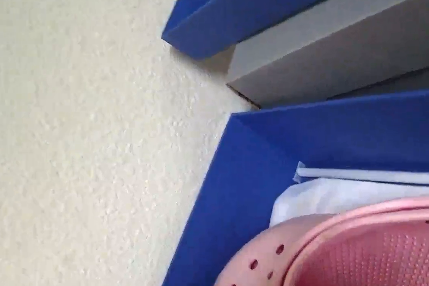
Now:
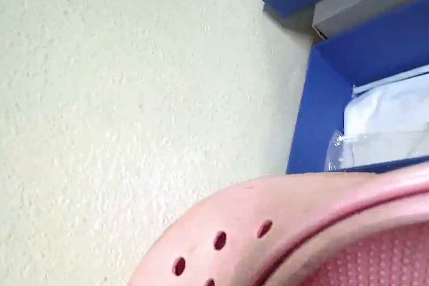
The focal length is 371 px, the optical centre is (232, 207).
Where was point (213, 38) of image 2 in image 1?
[79, 94]
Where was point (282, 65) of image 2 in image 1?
[200, 120]
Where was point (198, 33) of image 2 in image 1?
[51, 91]
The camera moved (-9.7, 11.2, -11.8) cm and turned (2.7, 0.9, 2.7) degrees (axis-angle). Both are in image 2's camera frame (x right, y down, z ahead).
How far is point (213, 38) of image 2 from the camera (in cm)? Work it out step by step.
Match in image 1: (79, 94)
Lens distortion: too large to triangulate
Depth ≈ 37.6 cm
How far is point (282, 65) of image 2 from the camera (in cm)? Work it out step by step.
Match in image 1: (200, 120)
Lens distortion: small
Without the rotation = (200, 120) rotated by (-2.7, -0.9, -2.7) degrees = (191, 140)
Disparity in x = 191 - 282 = -91 px
Pixels from centre = 191 - 232 = -41 px
Depth = (focal length · move right - pixels from centre · move ahead) / disparity = (371 · (-9.7) - (-41) · (-11.8)) / (-91) = (-3598.7 - 483.8) / (-91) = -4082.5 / (-91) = 44.9 cm
